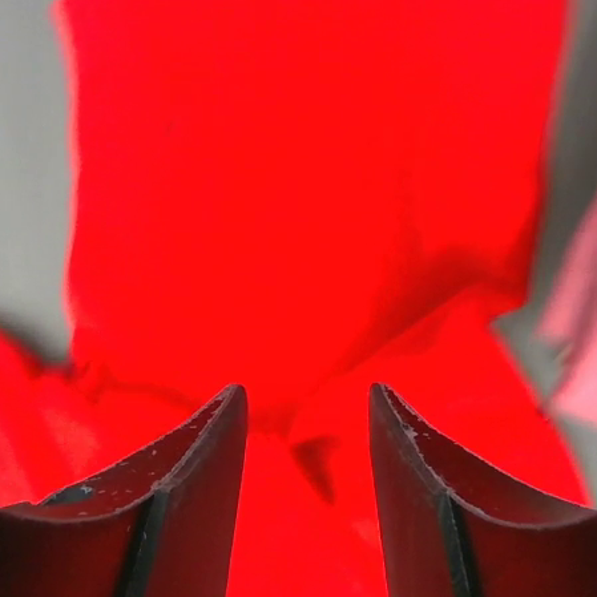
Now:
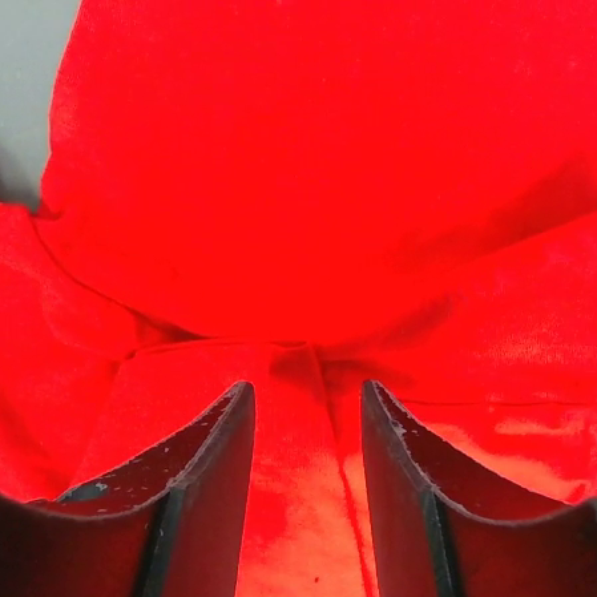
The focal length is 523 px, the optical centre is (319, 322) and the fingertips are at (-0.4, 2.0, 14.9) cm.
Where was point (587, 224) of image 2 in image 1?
[469, 294]
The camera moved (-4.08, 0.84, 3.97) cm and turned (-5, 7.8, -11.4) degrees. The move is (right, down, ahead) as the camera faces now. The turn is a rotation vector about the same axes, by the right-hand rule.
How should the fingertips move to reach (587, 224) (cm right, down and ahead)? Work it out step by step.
Match in image 1: (469, 294)
Lens distortion: small
Without the rotation = (469, 294) rotated by (5, -7.8, 11.4) degrees = (402, 272)
Shift in x = 402 − 587 = -185 px
Pixels from centre = 402 − 319 = 83 px
Depth = (focal length × move right − pixels from centre × move ahead) ÷ shift = (523 × (-4.08) − 83 × 3.97) ÷ (-185) = (-2133.84 − 329.51) ÷ (-185) = -2463.35 ÷ (-185) = 13.3 cm
Right of the camera = (x − centre x) × depth ÷ focal length = (587 − 319) × 13.3 ÷ 523 = 6.8 cm
Down from the camera = (y − centre y) × depth ÷ focal length = (224 − 322) × 13.3 ÷ 523 = -2.5 cm
Offset = (right, down, depth) − fingertips = (6.8, -2.5, 13.3) − (-0.4, 2.0, 14.9) = (7.2, -4.5, -1.6) cm
Would closing now pinch that exact spot? no
